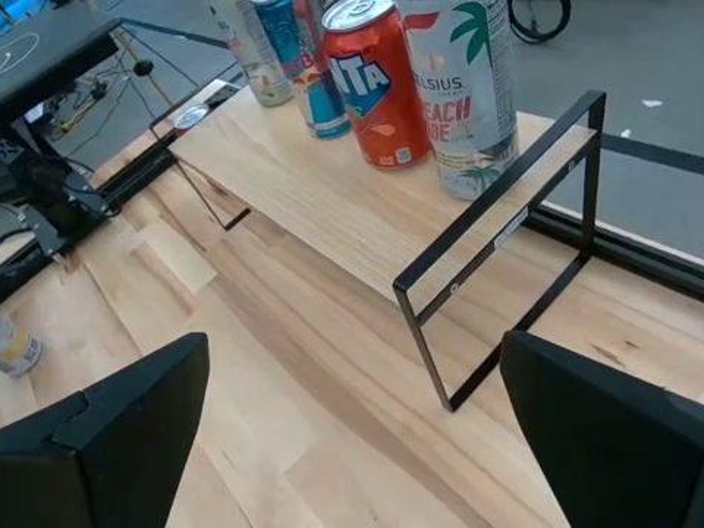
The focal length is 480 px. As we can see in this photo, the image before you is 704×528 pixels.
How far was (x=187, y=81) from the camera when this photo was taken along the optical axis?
10.270 ft

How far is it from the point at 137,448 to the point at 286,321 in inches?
17.87

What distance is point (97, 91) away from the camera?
3.490m

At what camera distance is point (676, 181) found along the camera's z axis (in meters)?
1.514

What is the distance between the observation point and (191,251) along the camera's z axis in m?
0.649

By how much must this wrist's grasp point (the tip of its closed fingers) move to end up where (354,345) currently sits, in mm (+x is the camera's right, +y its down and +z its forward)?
(-1, 62, 367)

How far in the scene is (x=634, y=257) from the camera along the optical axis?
43.3 cm

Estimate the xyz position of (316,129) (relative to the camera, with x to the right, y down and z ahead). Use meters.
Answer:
(-0.035, -0.127, 0.449)

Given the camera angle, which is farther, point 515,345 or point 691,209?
point 691,209

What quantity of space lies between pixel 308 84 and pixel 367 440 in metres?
0.312

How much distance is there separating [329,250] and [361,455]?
0.181 meters

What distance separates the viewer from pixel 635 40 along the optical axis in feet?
6.497

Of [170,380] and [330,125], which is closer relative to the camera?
[170,380]

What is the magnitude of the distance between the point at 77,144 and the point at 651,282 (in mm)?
3531

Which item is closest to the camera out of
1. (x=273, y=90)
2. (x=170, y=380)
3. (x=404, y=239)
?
(x=170, y=380)

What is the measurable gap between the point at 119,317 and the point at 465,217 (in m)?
0.503

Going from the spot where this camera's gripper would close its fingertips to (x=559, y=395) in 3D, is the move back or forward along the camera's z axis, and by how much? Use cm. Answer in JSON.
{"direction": "back", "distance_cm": 2.1}

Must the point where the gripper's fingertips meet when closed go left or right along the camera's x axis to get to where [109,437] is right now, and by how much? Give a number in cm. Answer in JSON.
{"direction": "left", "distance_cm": 3.5}

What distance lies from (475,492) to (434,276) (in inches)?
6.97

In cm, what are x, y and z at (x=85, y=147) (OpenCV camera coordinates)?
(-177.4, -77.7, 302.4)

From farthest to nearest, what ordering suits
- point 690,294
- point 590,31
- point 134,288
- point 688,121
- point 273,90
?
point 590,31
point 688,121
point 134,288
point 273,90
point 690,294

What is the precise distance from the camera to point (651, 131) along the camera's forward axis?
1655 millimetres

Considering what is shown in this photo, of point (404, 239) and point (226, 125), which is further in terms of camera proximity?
point (226, 125)

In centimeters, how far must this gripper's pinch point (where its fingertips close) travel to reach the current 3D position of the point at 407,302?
18.1

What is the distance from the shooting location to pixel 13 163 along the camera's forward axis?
64.2cm

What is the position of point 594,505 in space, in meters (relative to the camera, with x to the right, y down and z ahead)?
(0.040, 0.040, 0.081)

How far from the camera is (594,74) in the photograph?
192.6 cm
